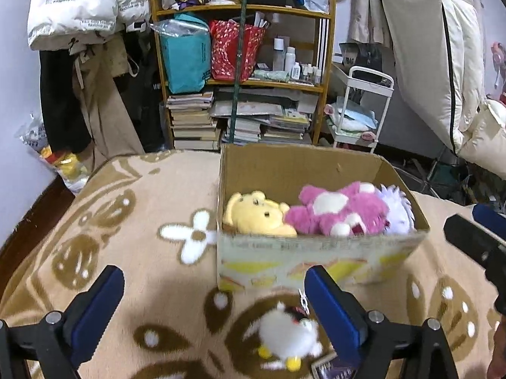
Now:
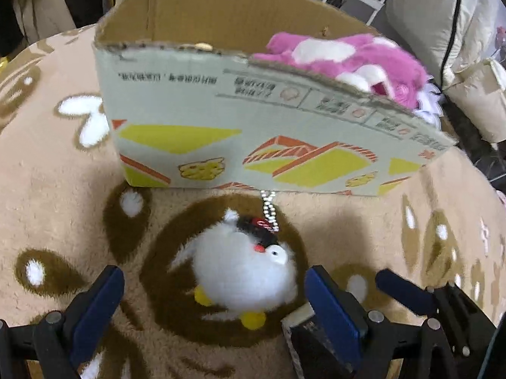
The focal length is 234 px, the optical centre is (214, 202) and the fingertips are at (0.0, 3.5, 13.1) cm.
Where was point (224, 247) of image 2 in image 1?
[276, 323]
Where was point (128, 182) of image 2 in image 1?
[218, 287]
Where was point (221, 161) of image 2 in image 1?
[274, 276]
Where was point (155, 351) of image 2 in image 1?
out of view
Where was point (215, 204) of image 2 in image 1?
[271, 299]
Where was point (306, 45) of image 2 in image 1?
[320, 200]
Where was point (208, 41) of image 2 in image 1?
[261, 186]
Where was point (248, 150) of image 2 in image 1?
[288, 270]
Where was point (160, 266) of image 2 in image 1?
[237, 336]
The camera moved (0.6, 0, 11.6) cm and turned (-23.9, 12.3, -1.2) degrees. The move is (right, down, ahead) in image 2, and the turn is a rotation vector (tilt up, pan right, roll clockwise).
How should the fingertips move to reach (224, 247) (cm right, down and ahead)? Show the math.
In image 1: (276, 323)
Lens distortion: too large to triangulate
Depth by eye ~ 12.5 cm
Right of the camera = (x - centre x) * depth / focal length = (224 - 214) * 12.5 / 234 = 0.5 cm
Down from the camera = (y - centre y) * depth / focal length = (247 - 202) * 12.5 / 234 = 2.4 cm
From the fingertips = (right, down, depth) - fingertips = (0.5, 2.4, 12.5) - (0.0, 3.5, 13.1) = (0.5, -1.1, -0.6) cm
Between the fingers? maybe
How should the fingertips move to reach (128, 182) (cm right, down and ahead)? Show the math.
In image 1: (218, 287)
Lens distortion: too large to triangulate
Depth by eye ~ 15.0 cm
Right of the camera ~ -5.9 cm
Down from the camera ~ -1.4 cm
From the fingertips = (right, down, depth) - fingertips = (-5.9, -1.4, 15.0) - (0.0, 3.5, 13.1) = (-5.9, -4.9, 1.9) cm
Between the fingers? no
